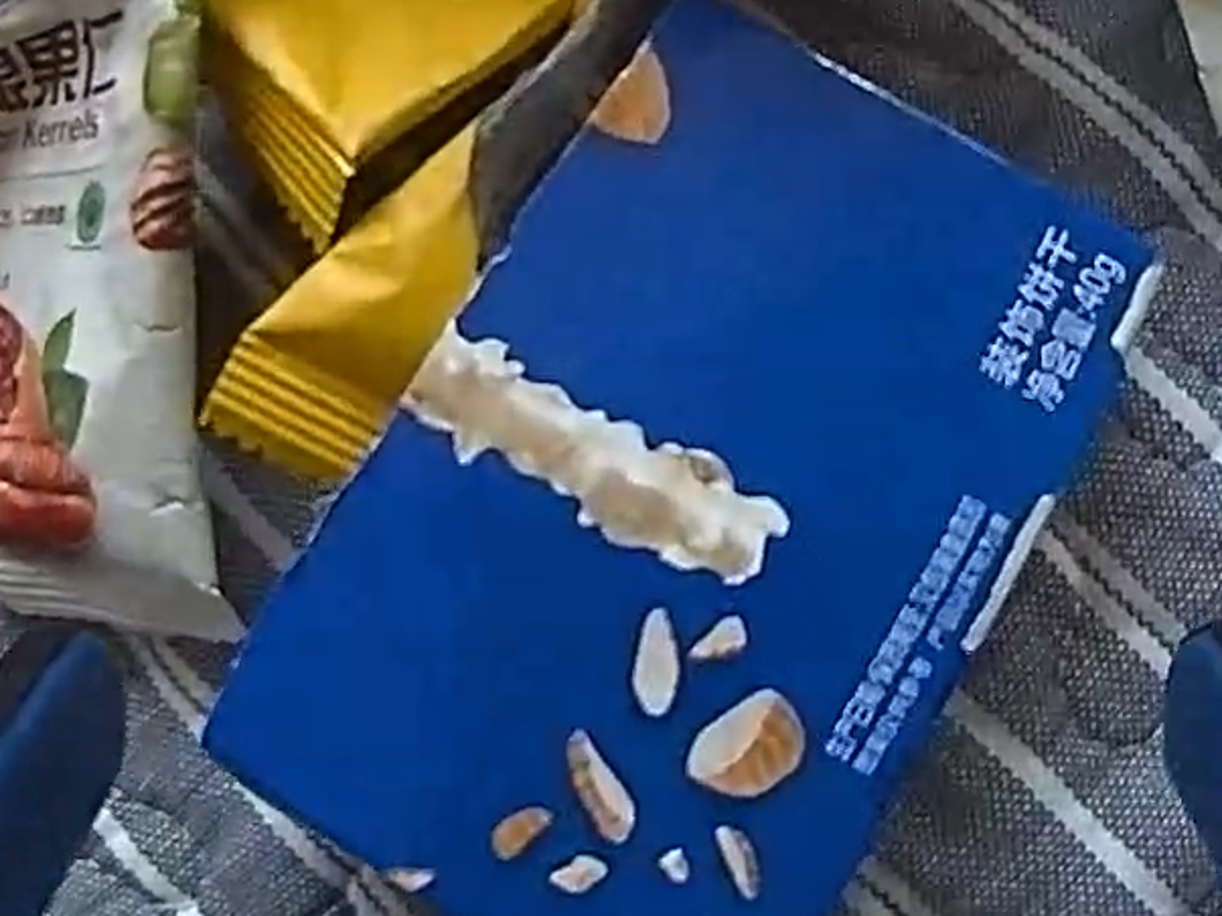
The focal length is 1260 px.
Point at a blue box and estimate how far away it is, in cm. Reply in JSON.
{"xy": [685, 499], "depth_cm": 11.1}
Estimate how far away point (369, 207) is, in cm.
12.3
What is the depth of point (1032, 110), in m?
0.141
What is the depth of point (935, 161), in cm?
11.7
